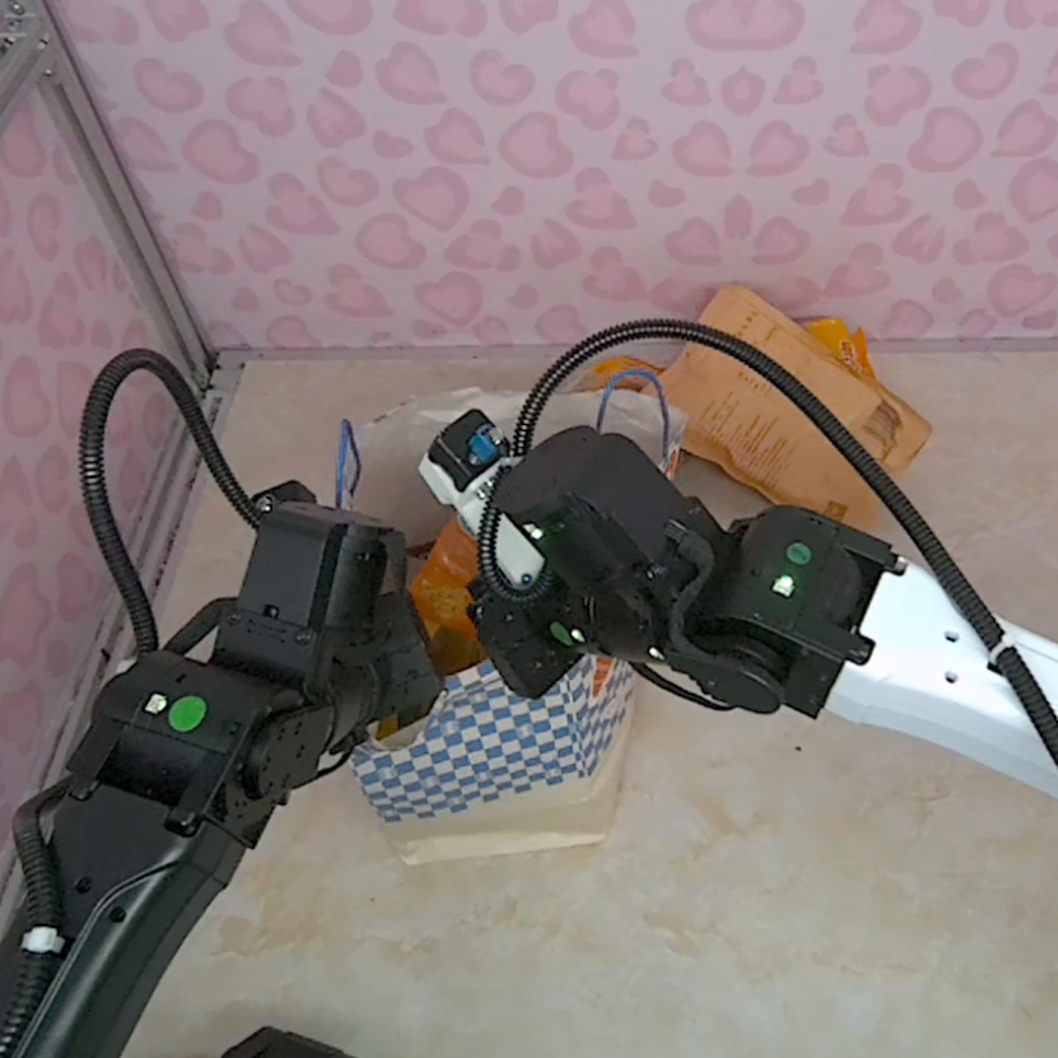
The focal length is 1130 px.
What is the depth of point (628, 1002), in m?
0.817
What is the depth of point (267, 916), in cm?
85.4
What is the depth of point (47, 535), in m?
0.988
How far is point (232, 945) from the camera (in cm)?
84.2
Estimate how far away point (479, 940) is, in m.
0.846
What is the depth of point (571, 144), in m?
1.071
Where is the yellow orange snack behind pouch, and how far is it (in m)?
(831, 329), 1.178 m
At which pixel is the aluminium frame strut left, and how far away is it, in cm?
(0, 76), 87.7 cm
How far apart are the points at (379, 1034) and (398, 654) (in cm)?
33.5
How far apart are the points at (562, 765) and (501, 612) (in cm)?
25.3
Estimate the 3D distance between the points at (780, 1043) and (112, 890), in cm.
53.2
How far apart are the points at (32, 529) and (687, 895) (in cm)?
63.5
